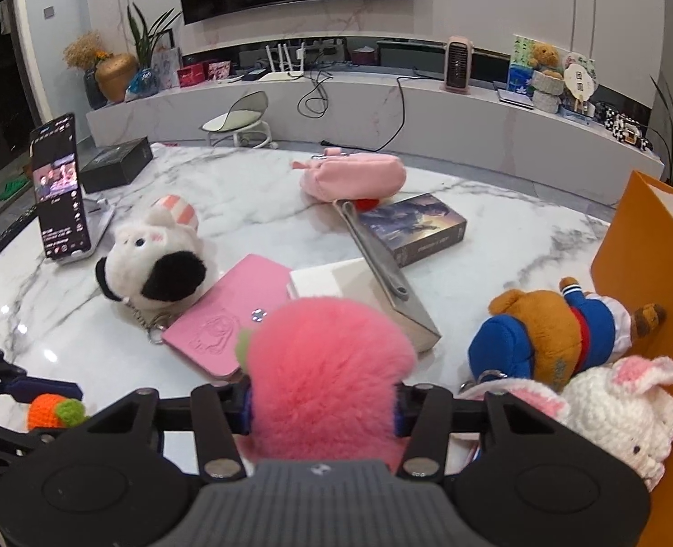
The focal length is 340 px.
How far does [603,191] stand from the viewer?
1101 mm

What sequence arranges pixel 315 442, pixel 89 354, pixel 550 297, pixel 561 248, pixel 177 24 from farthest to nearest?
pixel 177 24 → pixel 561 248 → pixel 89 354 → pixel 550 297 → pixel 315 442

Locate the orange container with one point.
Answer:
(636, 265)

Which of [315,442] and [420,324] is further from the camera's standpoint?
[420,324]

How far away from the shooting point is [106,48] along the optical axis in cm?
158.6

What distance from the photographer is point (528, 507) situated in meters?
0.040

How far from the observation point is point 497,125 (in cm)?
115.1

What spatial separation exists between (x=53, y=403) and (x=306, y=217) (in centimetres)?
28.4

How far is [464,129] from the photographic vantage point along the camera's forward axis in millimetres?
1221

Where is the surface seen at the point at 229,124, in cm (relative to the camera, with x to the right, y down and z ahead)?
(-43.4, -62.0, 125.5)

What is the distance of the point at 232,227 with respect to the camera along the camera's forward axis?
34.1 centimetres

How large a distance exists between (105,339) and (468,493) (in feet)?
0.960

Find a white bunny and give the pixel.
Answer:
(618,406)

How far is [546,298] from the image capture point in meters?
0.177

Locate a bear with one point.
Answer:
(549, 333)

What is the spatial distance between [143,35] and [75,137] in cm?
192.1

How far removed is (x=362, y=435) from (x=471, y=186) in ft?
1.215

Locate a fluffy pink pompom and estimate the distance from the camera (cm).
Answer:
(329, 356), 10.2 cm

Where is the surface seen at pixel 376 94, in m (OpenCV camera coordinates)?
(0.168, -0.734, 1.250)

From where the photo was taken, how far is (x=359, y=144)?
1436 mm

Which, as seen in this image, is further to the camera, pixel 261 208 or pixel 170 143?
pixel 170 143
